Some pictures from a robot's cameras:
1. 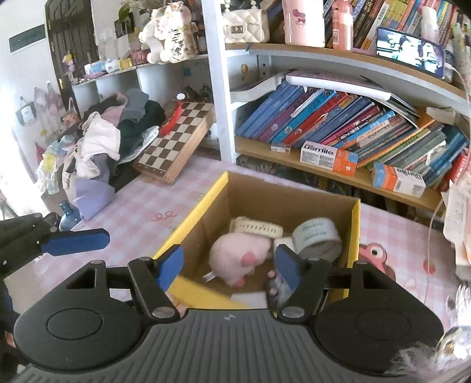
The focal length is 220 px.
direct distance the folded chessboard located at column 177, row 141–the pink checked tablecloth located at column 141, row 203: 192 millimetres.
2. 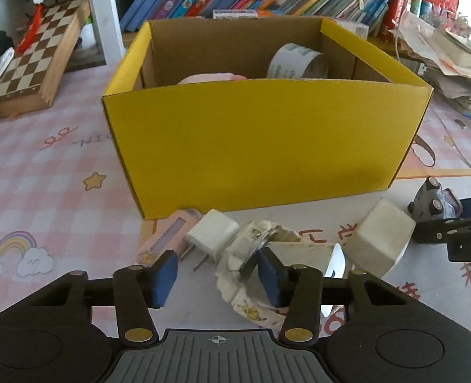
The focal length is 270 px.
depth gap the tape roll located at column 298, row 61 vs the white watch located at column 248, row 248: 118 millimetres.
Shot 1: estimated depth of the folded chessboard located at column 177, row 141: 580 millimetres.
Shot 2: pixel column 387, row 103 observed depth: 167 millimetres.
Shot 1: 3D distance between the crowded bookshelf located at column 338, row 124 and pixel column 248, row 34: 303 millimetres.
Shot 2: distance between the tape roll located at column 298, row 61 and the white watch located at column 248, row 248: 224 millimetres.
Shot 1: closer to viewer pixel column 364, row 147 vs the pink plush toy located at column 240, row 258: The pink plush toy located at column 240, row 258.
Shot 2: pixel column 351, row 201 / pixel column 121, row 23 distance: 581 millimetres.
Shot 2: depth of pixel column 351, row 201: 240 millimetres.
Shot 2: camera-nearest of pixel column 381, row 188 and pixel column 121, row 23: Pixel column 381, row 188.
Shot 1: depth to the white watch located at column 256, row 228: 343 millimetres.
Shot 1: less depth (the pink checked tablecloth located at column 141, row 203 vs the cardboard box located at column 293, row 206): The cardboard box.
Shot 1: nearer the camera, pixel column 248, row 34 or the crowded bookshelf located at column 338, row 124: Pixel column 248, row 34.
